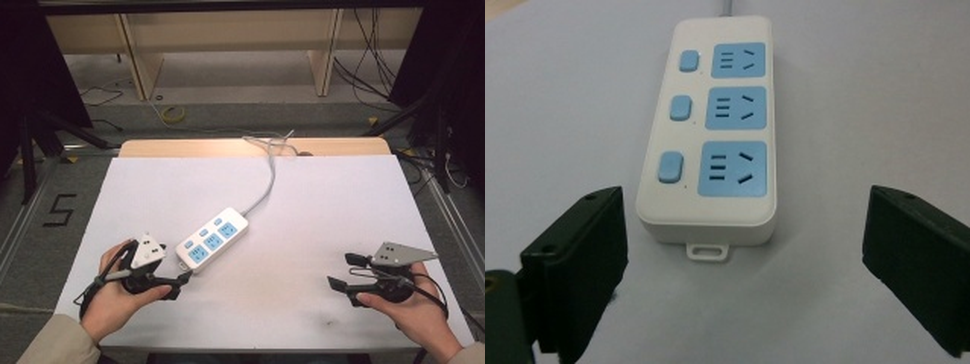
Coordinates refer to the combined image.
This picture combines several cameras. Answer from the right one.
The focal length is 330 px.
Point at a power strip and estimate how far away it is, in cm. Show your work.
Pixel: (717, 128)
Endpoints: (651, 138), (773, 138)
Size in pixels = 773 - 651 = 122 px
Real size: about 7.1 cm
Depth = focal length * real size / size in pixels = 330 * 7.1 / 122 = 19.2 cm
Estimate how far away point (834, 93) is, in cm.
23.5
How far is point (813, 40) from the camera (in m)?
0.268
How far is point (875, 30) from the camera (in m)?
0.268
